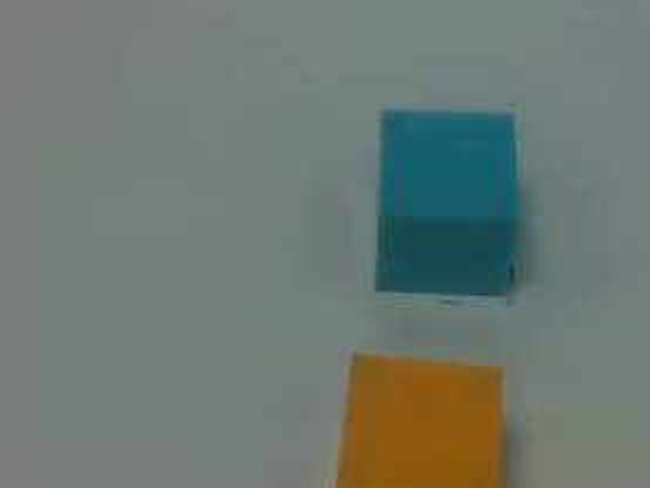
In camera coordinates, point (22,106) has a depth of 473mm.
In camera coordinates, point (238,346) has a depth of 419mm.
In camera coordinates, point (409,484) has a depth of 354mm.
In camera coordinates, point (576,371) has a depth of 417mm.
